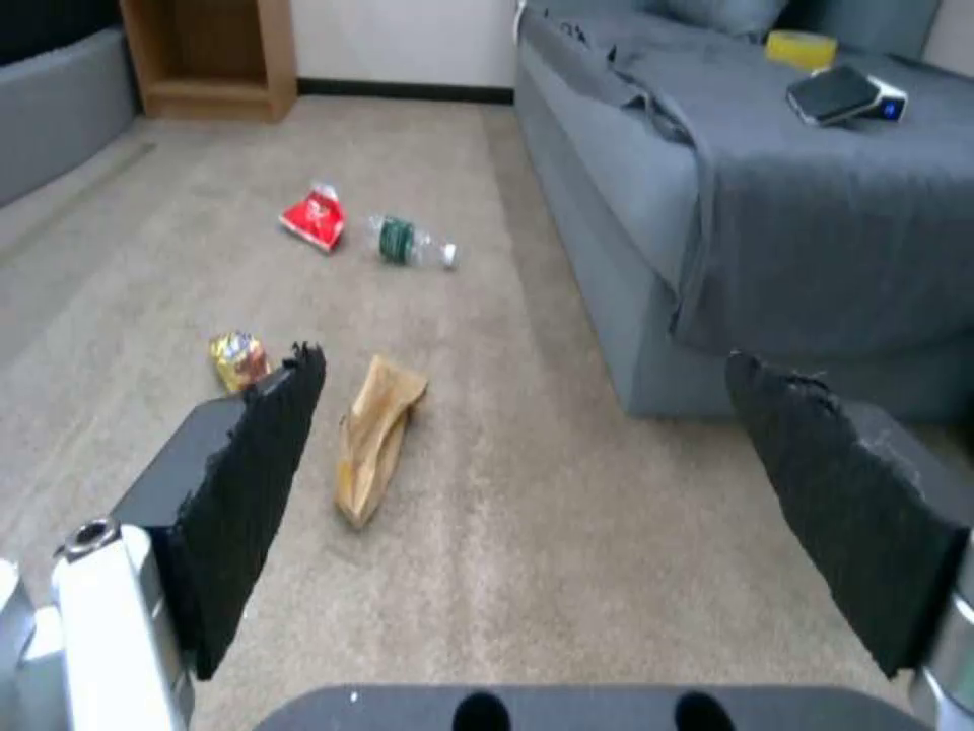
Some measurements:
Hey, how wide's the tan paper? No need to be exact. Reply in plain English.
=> 81 millimeters wide.
